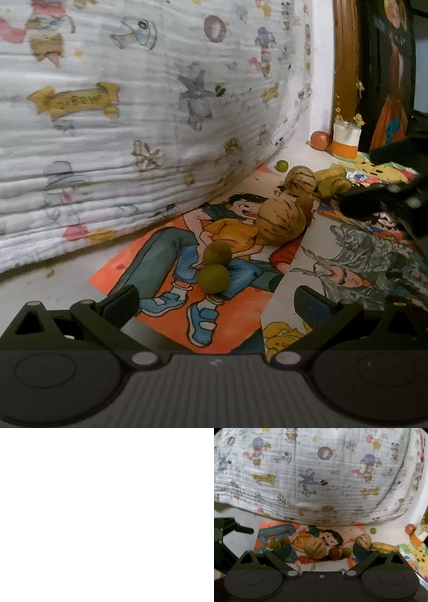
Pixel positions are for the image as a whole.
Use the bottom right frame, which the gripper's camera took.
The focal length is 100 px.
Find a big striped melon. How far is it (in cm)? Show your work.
Pixel: (314, 549)
Endpoints: (303, 546), (326, 549)
Apparent span = √((326 - 303)² + (549 - 546)²) = 23 px
Physical span ≈ 5.3 cm
Depth = focal length × physical span / apparent span = 100 × 5.3 / 23 = 23.0 cm
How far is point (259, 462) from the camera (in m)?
0.191
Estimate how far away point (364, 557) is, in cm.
9.6
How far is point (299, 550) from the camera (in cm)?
25.2
